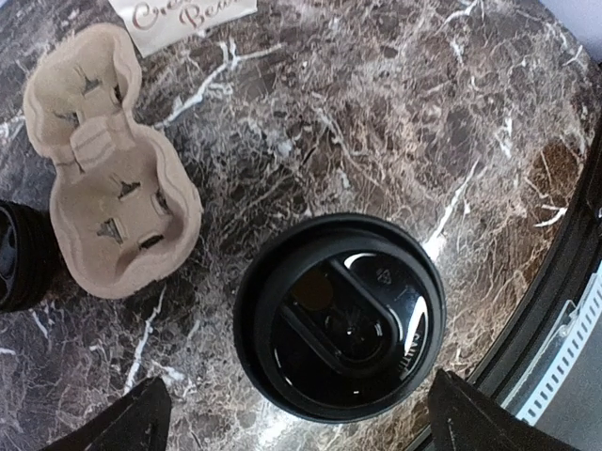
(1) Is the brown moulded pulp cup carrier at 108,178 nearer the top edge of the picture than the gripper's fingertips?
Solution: Yes.
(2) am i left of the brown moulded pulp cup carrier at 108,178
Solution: No.
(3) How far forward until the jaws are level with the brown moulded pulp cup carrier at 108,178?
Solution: Around 14 cm.
